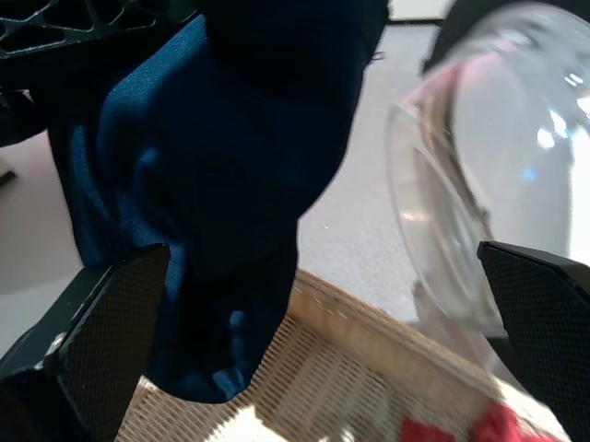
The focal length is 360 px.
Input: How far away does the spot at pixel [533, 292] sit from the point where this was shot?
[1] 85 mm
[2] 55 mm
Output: 1
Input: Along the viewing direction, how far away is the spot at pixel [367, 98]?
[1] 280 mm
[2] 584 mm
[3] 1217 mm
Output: 3
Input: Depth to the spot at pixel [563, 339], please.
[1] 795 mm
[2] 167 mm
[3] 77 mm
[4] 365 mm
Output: 3
